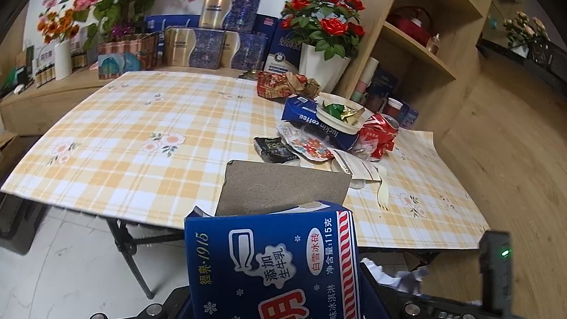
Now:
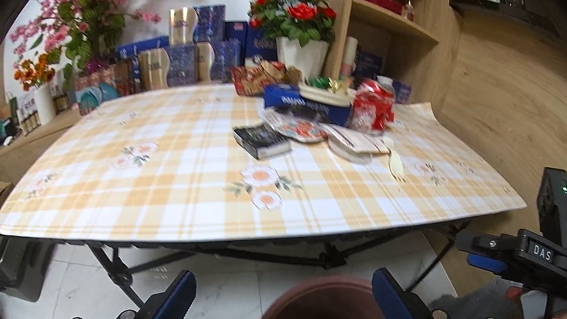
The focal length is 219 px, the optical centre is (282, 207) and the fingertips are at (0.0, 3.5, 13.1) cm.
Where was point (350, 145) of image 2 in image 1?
[348, 171]
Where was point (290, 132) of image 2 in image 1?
[301, 148]
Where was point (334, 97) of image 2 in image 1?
[344, 125]
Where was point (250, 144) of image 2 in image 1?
[268, 155]
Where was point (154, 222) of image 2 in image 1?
[185, 213]
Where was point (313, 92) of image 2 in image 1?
[327, 118]
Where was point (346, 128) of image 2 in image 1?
[348, 153]
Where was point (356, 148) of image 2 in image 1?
[352, 175]
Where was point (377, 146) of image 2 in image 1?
[371, 174]
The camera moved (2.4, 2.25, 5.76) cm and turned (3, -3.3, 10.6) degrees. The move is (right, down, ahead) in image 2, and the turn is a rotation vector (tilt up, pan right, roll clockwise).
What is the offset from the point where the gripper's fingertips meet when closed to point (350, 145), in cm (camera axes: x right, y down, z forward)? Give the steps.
Same point in image 1: (348, 171)
Lens distortion: too large to triangulate
Depth by eye ~ 26.0 cm
Right of the camera ~ 8.6 cm
Down from the camera ~ -7.8 cm
Offset = (right, down, depth) - fingertips = (8.6, -7.8, 26.0) - (0.0, 3.5, 13.1) = (8.6, -11.3, 12.9) cm
Between the fingers? no
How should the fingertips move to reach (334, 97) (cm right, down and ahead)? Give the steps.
Same point in image 1: (344, 125)
Lens distortion: too large to triangulate
Depth by eye ~ 28.5 cm
Right of the camera ~ 7.6 cm
Down from the camera ~ -16.2 cm
Offset = (right, down, depth) - fingertips = (7.6, -16.2, 28.5) - (0.0, 3.5, 13.1) = (7.6, -19.7, 15.4) cm
Between the fingers? no
